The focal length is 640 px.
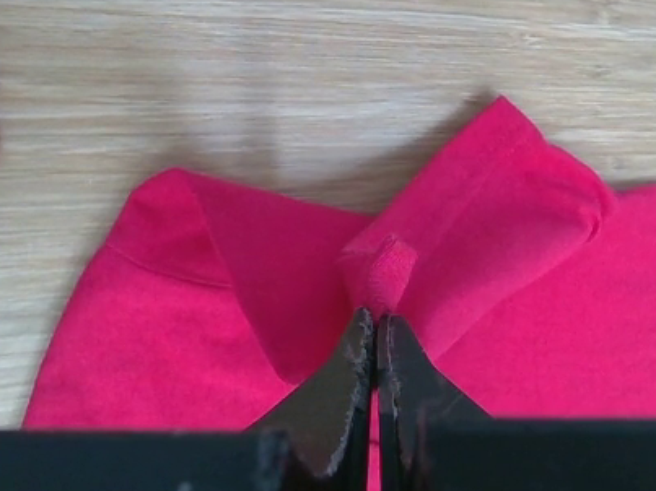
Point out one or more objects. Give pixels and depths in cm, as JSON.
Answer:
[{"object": "crimson shirt", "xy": [653, 324], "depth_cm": 30.3}]

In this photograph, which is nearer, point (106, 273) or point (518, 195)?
point (106, 273)

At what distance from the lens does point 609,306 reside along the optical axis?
291 mm

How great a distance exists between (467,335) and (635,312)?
93 mm

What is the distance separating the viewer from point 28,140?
0.206 metres

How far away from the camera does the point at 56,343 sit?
22.0 centimetres

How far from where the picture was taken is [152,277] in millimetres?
222

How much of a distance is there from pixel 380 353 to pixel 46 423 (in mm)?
154

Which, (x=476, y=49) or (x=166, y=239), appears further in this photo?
(x=476, y=49)

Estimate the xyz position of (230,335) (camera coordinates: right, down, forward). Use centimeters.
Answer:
(-3.5, 3.3, 23.8)

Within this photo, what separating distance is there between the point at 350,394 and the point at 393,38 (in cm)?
16.9

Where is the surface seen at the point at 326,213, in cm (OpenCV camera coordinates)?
(0.0, -1.2, 23.4)

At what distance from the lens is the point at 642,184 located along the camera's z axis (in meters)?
0.283

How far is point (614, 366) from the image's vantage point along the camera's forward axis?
0.987 feet

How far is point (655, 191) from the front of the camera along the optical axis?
0.932 feet

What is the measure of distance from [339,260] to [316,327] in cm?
2.5

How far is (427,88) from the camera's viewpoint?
24.0 centimetres

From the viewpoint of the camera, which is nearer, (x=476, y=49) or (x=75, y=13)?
(x=75, y=13)
